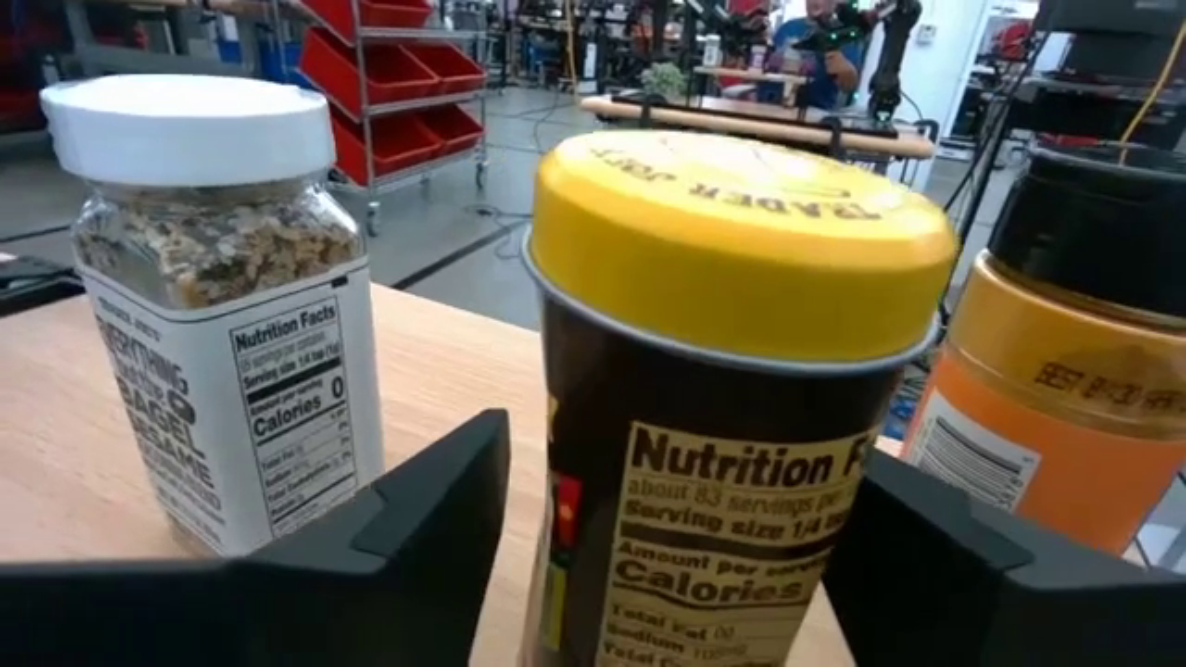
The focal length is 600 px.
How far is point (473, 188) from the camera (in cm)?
371.1
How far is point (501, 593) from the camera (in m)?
0.146
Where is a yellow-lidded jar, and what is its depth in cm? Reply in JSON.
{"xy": [731, 371], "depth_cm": 5.9}
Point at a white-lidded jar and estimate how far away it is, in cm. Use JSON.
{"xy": [212, 295], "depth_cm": 11.0}
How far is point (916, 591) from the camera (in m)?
0.070
